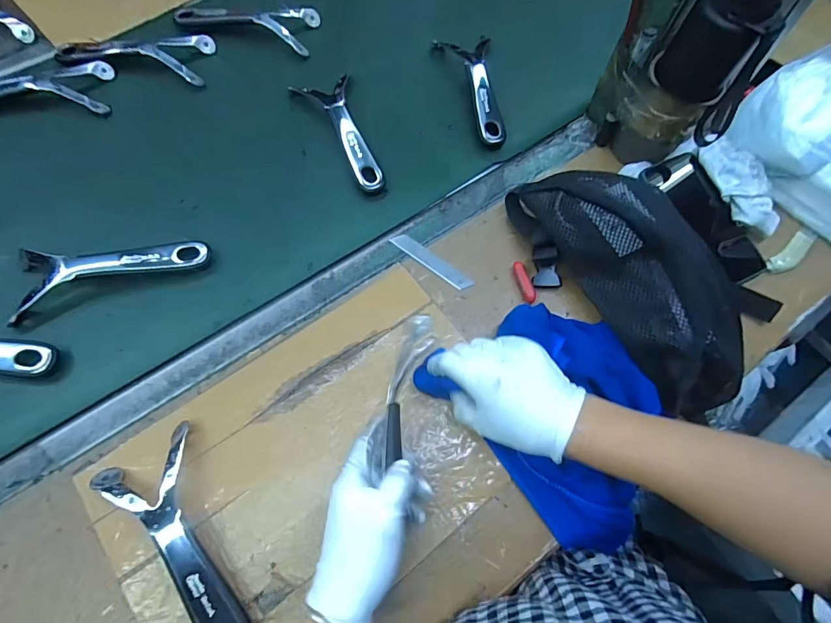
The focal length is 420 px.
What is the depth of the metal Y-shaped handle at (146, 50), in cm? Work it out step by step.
Endpoints: (56, 54), (204, 81)
Actual span: about 20.5 cm
Apparent span = sqrt((204 - 56)^2 + (81 - 54)^2) = 150 px
Distance from the camera = focal length * actual span / apparent span = 420 * 20.5 / 150 = 57.4 cm
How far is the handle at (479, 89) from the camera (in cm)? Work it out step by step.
Endpoints: (480, 39), (497, 148)
Actual span: about 14.8 cm
Apparent span = sqrt((497 - 480)^2 + (148 - 39)^2) = 110 px
Distance from the camera = focal length * actual span / apparent span = 420 * 14.8 / 110 = 56.5 cm
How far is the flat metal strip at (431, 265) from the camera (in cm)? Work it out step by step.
Endpoints: (394, 236), (468, 287)
Actual span: about 10.1 cm
Apparent span = sqrt((468 - 394)^2 + (287 - 236)^2) = 90 px
Distance from the camera = focal length * actual span / apparent span = 420 * 10.1 / 90 = 47.1 cm
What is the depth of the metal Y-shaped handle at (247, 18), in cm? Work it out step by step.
Endpoints: (173, 15), (308, 50)
Actual span: about 19.7 cm
Apparent span = sqrt((308 - 173)^2 + (50 - 15)^2) = 139 px
Distance from the camera = focal length * actual span / apparent span = 420 * 19.7 / 139 = 59.5 cm
